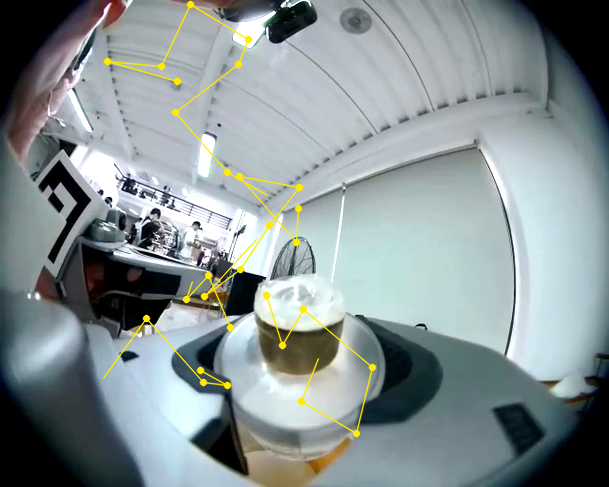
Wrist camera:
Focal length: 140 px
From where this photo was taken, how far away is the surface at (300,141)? ~1.67 m.
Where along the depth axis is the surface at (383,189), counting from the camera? ~1.42 m.
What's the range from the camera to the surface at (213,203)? ~6.19 m.
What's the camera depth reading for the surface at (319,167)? ~2.07 m.
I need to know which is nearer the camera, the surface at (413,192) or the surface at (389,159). The surface at (413,192).
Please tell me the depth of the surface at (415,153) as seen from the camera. ~1.13 m.
